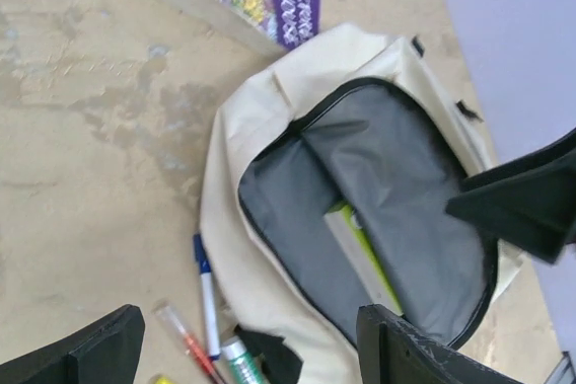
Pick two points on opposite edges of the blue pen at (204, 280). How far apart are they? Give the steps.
Actual size ≈ 10.3 cm
Opposite edges: (199, 235), (215, 360)
Apparent size = √((215 − 199)² + (360 − 235)²) = 126 px
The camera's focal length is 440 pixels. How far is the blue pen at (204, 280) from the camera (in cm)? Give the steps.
Distance = focal length × actual size / apparent size = 440 × 10.3 / 126 = 36.0 cm
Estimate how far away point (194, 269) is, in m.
0.362
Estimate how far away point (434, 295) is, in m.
0.449
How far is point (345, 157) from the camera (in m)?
0.403
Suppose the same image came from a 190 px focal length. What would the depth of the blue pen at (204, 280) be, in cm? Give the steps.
Distance = focal length × actual size / apparent size = 190 × 10.3 / 126 = 15.5 cm
